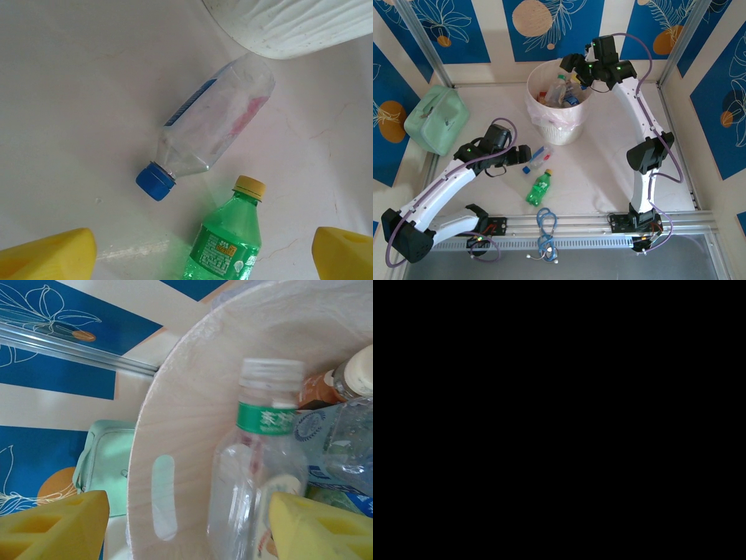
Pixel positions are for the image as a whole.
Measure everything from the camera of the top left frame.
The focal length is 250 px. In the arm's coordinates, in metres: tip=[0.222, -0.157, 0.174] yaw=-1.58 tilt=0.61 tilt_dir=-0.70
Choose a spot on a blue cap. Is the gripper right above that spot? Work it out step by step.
Blue cap: pixel (155, 181)
Where the gripper would land: (144, 192)
Gap right in the picture ≈ 0.009 m
Gap up in the picture ≈ 0.008 m
Picture right, in the arm's axes = (cos(yaw), sin(yaw)) = (cos(-1.58), sin(-1.58)) = (-0.009, -1.000)
Picture up, in the arm's axes = (-sin(yaw), cos(yaw)) = (1.000, -0.009)
Move = gap right × picture right + gap up × picture up = 0.009 × (-0.009, -1.000) + 0.008 × (1.000, -0.009) = (0.008, -0.009) m
New position = tip + move = (0.222, -0.157) + (0.008, -0.009) = (0.230, -0.166) m
Distance to move = √(0.008² + (-0.009)²) = 0.012 m
Lined up (within 0.02 m)? 0.012 < 0.02, so yes
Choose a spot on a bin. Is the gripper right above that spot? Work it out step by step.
Bin: pixel (299, 25)
Where the gripper would land: (144, 192)
Gap right in the picture ≈ 0.126 m
Gap up in the picture ≈ 0.141 m
Picture right, in the arm's axes = (cos(yaw), sin(yaw)) = (cos(-1.58), sin(-1.58)) = (-0.009, -1.000)
Picture up, in the arm's axes = (-sin(yaw), cos(yaw)) = (1.000, -0.009)
Move = gap right × picture right + gap up × picture up = 0.126 × (-0.009, -1.000) + 0.141 × (1.000, -0.009) = (0.140, -0.127) m
New position = tip + move = (0.222, -0.157) + (0.140, -0.127) = (0.362, -0.284) m
Distance to move = √(0.140² + (-0.127)²) = 0.189 m
Lined up (within 0.02 m)? 0.189 ≥ 0.02, so no
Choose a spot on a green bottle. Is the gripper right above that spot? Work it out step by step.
Green bottle: pixel (217, 256)
Where the gripper would land: (144, 192)
Gap right in the picture ≈ 0.060 m
Gap up in the picture ≈ -0.058 m
Picture right, in the arm's axes = (cos(yaw), sin(yaw)) = (cos(-1.58), sin(-1.58)) = (-0.009, -1.000)
Picture up, in the arm's axes = (-sin(yaw), cos(yaw)) = (1.000, -0.009)
Move = gap right × picture right + gap up × picture up = 0.060 × (-0.009, -1.000) + (-0.058) × (1.000, -0.009) = (-0.059, -0.059) m
New position = tip + move = (0.222, -0.157) + (-0.059, -0.059) = (0.163, -0.216) m
Distance to move = √((-0.059)² + (-0.059)²) = 0.083 m
Lined up (within 0.02 m)? 0.083 ≥ 0.02, so no
